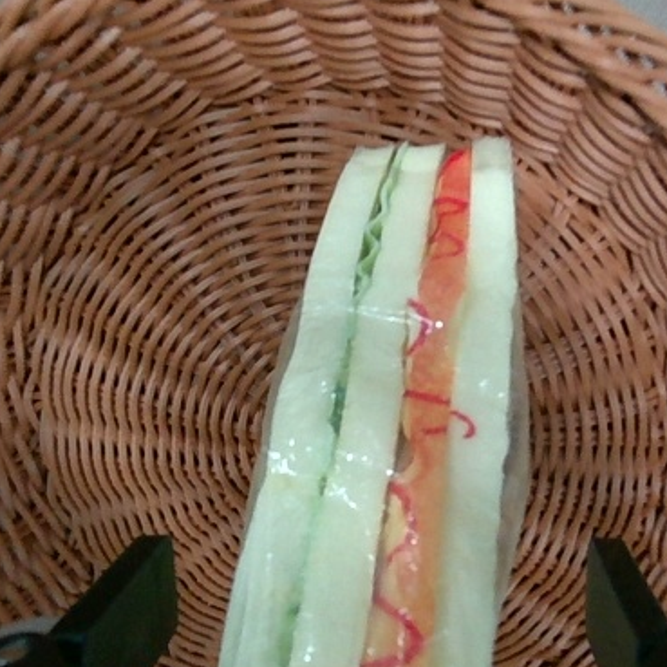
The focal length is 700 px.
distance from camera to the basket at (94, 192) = 0.224m.
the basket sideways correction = Left 0.098m.
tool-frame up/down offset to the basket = Up 0.083m.
